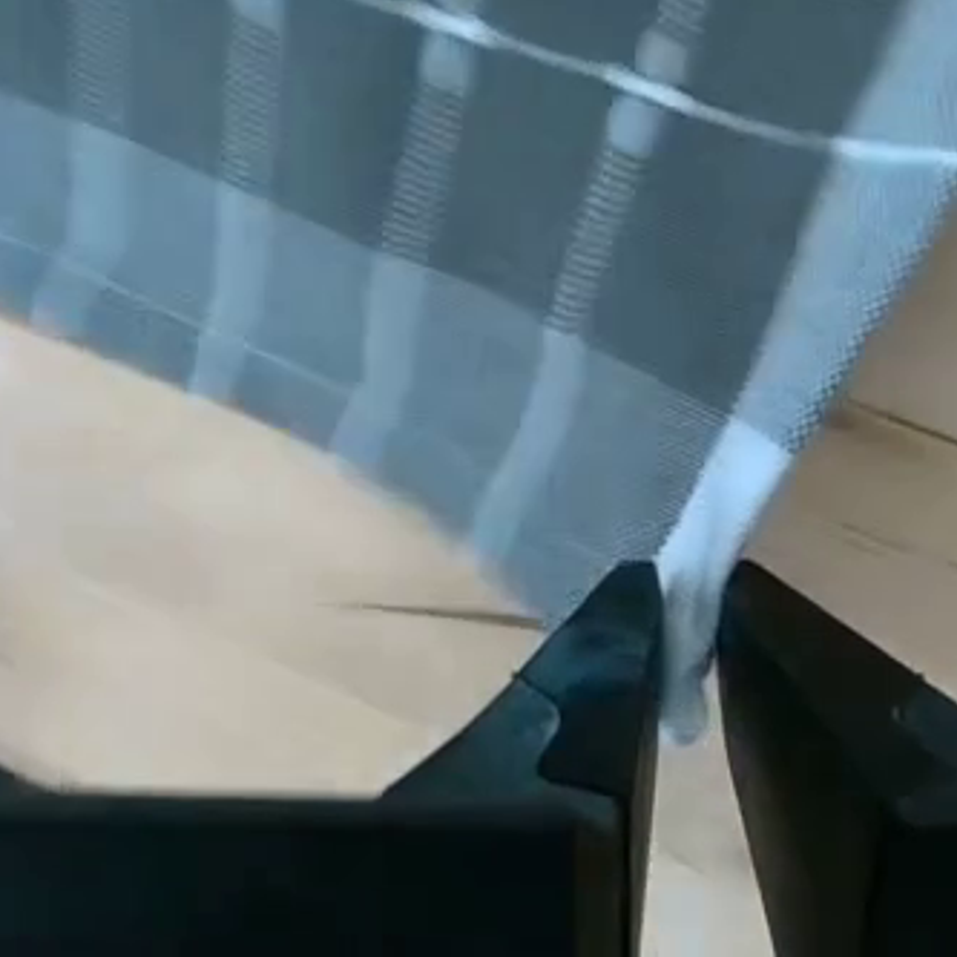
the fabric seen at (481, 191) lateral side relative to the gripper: Left
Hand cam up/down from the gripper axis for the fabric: Up
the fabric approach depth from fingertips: 4.4 cm
